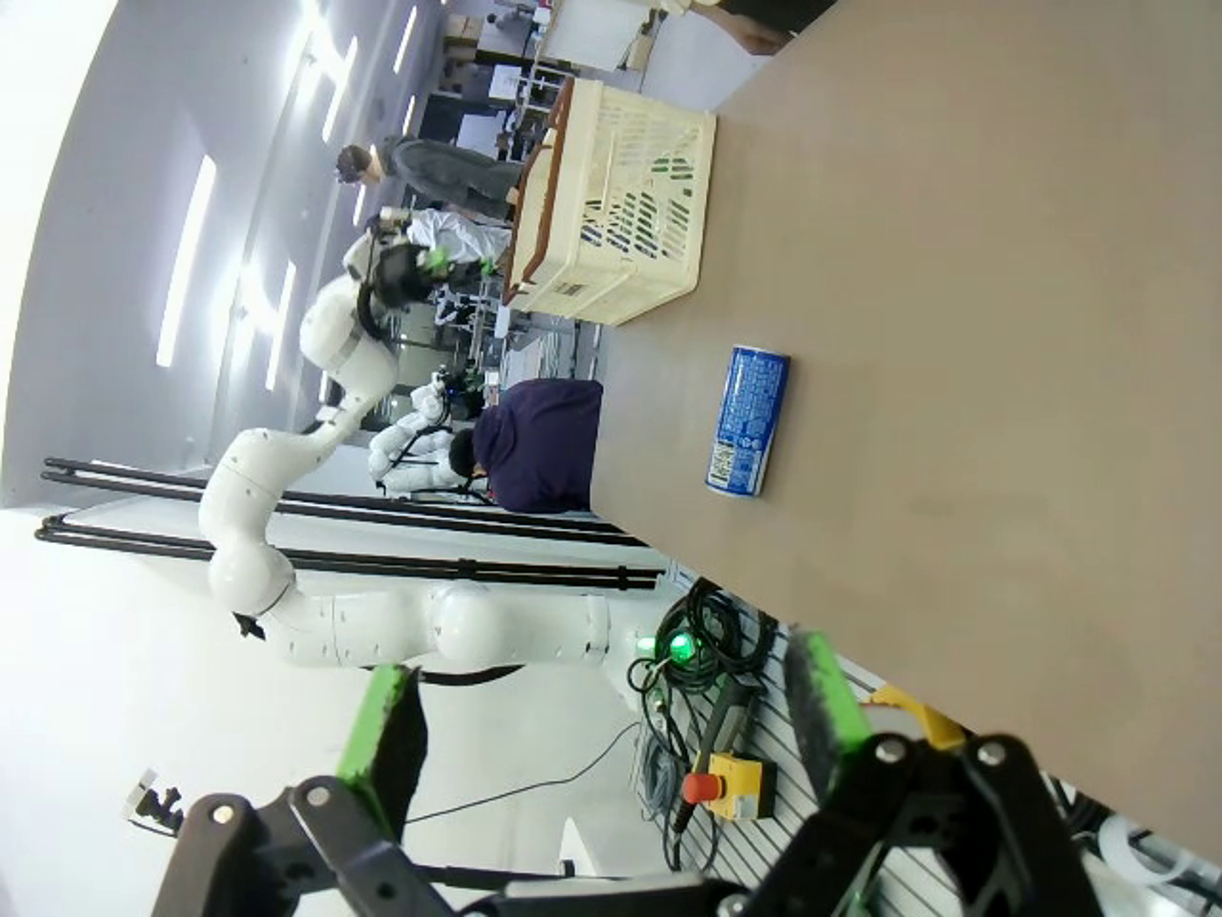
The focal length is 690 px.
### Width of the blue can please. (in centimetres) Digits only.
5.1

### Compute the depth of the blue can in camera coordinates. (in centimetres) Digits only.
59.3

### How long is it, the blue can in centimetres? Digits only.
13.2

